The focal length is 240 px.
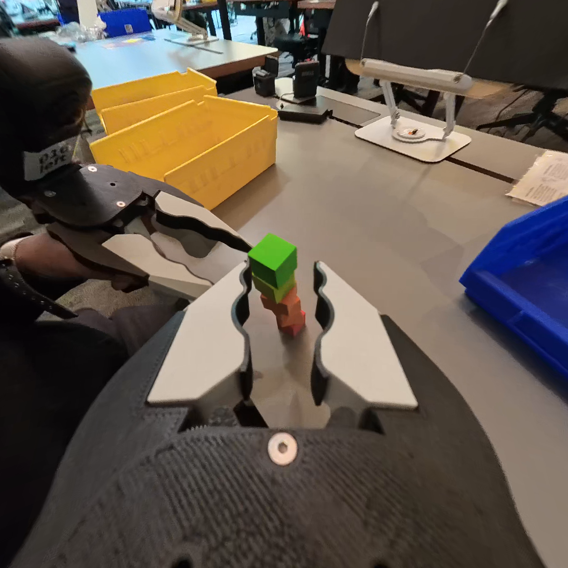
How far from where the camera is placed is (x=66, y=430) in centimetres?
20.7

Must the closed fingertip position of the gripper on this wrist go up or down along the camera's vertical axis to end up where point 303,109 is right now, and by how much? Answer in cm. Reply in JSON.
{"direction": "up", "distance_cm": 47.7}

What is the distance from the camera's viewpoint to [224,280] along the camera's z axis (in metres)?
0.112

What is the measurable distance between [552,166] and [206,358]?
709 millimetres

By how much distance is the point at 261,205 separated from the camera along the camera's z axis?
452 millimetres

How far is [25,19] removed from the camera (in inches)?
108.65

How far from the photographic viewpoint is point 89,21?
1694 mm

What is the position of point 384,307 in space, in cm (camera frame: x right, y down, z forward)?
(12.8, 3.0, 30.3)

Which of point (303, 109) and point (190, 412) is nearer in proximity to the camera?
point (190, 412)

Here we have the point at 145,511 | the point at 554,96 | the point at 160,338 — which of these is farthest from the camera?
the point at 554,96

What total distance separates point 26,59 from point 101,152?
1.307ft

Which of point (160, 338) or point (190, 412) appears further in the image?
point (160, 338)

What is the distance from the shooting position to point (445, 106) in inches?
89.78

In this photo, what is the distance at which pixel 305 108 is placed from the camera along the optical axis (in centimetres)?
68.0

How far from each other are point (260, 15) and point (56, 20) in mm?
2267

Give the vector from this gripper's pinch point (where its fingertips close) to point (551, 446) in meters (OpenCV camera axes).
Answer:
(0.233, 0.156, 0.055)

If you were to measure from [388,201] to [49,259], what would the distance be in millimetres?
473

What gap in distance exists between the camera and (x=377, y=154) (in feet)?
1.767

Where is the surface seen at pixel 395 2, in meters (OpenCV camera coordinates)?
(0.200, -0.503, 0.426)

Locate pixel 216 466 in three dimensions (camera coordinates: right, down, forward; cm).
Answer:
(-1.3, 3.6, 4.7)

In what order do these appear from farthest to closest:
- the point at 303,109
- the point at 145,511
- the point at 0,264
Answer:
the point at 303,109 > the point at 0,264 > the point at 145,511

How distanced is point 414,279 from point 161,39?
5.983ft

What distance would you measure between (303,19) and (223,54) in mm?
2900

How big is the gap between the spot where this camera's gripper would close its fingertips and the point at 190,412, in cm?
10.6

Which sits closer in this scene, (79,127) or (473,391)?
(79,127)

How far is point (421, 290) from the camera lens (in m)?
0.314

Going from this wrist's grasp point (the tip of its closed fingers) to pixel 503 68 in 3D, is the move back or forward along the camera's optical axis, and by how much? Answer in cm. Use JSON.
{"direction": "forward", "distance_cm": 20.2}
